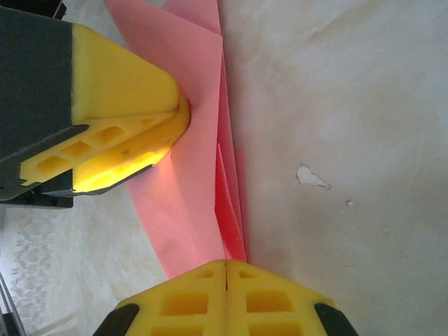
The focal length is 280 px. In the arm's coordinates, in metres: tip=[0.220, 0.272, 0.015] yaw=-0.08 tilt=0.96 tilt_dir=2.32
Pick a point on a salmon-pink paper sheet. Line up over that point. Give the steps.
Salmon-pink paper sheet: pixel (193, 105)
Going straight down, the gripper lands at: (243, 271)
Gap right in the image: about -0.027 m
Gap up in the image: about 0.069 m
Image right, in the arm's axes = (cos(yaw), sin(yaw)) = (cos(-0.08), sin(-0.08)) = (0.997, -0.080)
Image up, in the arm's axes = (-sin(yaw), cos(yaw)) = (0.080, 0.997)
Move = gap right * image right + gap up * image up = -0.027 * (0.997, -0.080) + 0.069 * (0.080, 0.997) = (-0.021, 0.071) m
Target = tip + move = (0.220, 0.272) + (-0.021, 0.071) = (0.199, 0.343) m
Distance to move = sqrt((-0.021)^2 + 0.071^2) = 0.074 m
Lined up before moving (within 0.02 m)? 0.074 >= 0.02, so no
